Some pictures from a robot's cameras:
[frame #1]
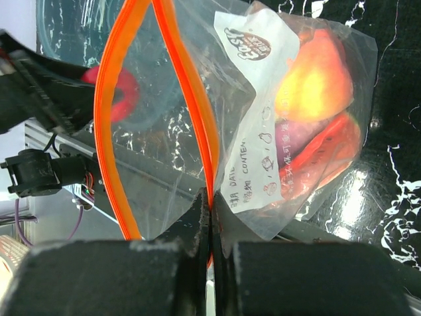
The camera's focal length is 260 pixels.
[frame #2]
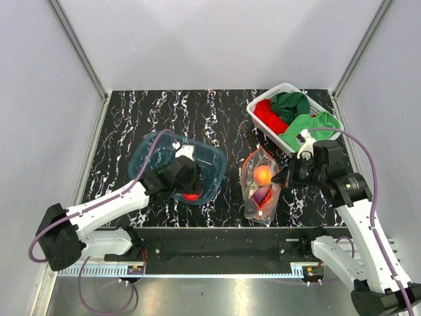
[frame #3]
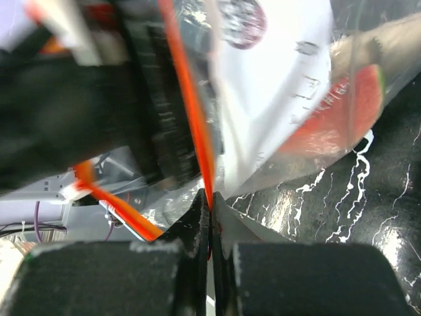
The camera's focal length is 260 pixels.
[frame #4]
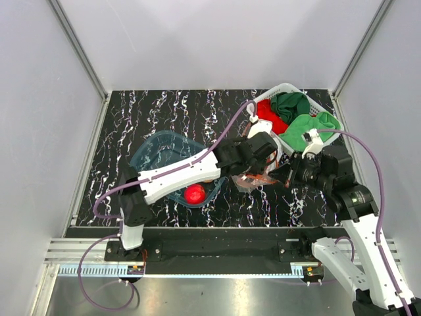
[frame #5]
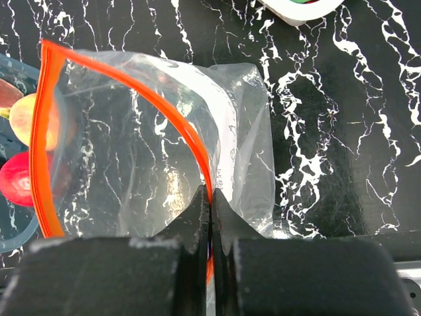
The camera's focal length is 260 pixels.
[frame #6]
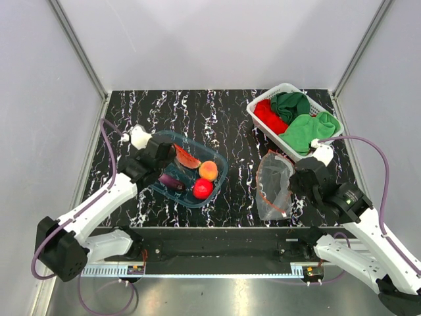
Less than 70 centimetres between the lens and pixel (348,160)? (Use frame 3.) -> yes
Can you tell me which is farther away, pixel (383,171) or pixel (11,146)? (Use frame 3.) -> pixel (383,171)
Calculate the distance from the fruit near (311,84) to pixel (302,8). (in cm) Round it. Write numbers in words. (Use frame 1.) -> twelve centimetres
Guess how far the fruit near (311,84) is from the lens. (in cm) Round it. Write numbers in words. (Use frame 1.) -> twenty-four centimetres
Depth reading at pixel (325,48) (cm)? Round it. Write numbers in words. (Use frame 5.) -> thirty-two centimetres
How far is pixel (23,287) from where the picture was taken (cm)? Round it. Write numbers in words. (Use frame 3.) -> three centimetres
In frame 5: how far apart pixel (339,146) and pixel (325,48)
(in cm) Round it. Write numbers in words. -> twelve centimetres
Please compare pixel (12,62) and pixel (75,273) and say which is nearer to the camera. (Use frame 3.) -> pixel (75,273)
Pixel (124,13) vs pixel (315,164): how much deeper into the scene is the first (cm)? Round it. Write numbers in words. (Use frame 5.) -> six centimetres
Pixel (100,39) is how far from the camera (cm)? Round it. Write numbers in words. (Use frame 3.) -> ten centimetres
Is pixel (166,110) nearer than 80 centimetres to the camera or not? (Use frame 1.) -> yes
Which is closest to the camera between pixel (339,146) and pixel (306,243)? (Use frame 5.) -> pixel (306,243)
